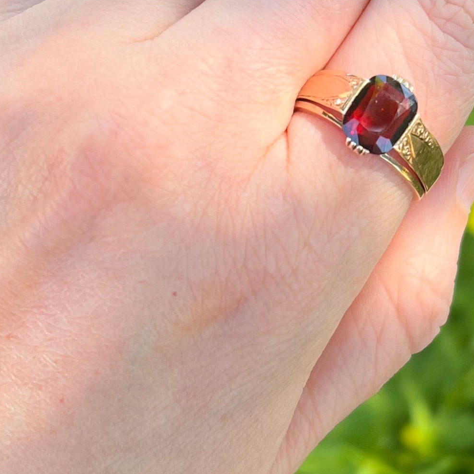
Q: Estimate the camera's range to the faceted gemstone at 380,114.
Options: 93 mm | 167 mm
A: 167 mm
Q: What's the physical length of the garnet ring at 377,121? (in millimetres)
A: 20 mm
Q: Measure the straight-line distance from the faceted gemstone at 380,114 to the garnet ring at 377,121. (in millimetres)
A: 1 mm
